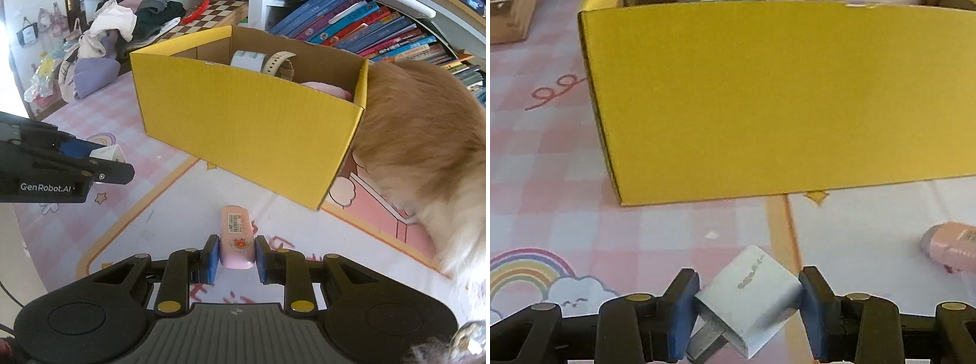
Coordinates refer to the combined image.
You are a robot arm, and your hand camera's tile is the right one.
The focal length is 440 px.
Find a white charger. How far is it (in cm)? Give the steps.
Position in the image: (748, 304)
Edge pixels: (708, 283), (767, 342)
Span in pixels = sqrt((767 - 708)^2 + (342 - 283)^2) = 83 px
True span ≈ 2.6 cm
Distance = focal length * true span / span in pixels = 440 * 2.6 / 83 = 13.8 cm
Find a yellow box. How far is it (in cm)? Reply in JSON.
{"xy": [798, 84], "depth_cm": 19.7}
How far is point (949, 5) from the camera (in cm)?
27.9
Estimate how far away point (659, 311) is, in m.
0.101
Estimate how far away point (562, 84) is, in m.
0.327
